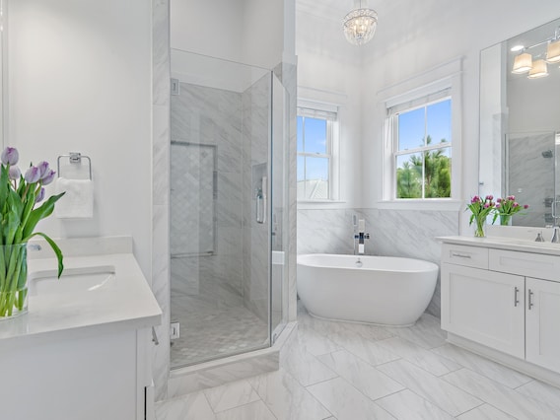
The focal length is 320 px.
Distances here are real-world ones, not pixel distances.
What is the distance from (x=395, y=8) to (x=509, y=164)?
2.20 metres

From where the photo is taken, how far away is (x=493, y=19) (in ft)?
9.49

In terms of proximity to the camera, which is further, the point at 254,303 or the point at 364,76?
the point at 364,76

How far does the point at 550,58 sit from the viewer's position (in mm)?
2517

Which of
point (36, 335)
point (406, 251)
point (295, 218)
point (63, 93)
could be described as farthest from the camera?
point (406, 251)

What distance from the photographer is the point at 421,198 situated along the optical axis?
358cm

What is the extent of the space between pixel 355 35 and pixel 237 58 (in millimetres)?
1216

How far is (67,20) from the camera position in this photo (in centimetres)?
168

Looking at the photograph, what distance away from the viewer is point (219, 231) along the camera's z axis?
2.68 metres

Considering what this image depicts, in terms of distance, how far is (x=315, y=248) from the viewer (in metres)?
3.86

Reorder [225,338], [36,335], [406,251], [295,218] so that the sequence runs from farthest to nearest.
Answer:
1. [406,251]
2. [295,218]
3. [225,338]
4. [36,335]

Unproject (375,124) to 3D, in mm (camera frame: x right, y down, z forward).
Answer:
(1179, -1063, 4041)

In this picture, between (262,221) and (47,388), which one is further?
(262,221)

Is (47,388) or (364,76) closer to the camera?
(47,388)

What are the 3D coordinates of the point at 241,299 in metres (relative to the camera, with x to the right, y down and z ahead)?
(-0.34, 0.77, 2.74)

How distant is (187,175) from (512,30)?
295cm

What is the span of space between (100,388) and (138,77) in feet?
5.42

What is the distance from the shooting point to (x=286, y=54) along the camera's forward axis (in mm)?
2835

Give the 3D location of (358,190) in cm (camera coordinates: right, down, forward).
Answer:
(102, -25, 423)

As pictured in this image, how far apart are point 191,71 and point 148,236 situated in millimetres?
1341

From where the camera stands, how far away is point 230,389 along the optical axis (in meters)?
1.95

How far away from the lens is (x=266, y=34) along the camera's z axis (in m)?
2.96

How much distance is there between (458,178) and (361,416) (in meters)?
2.39
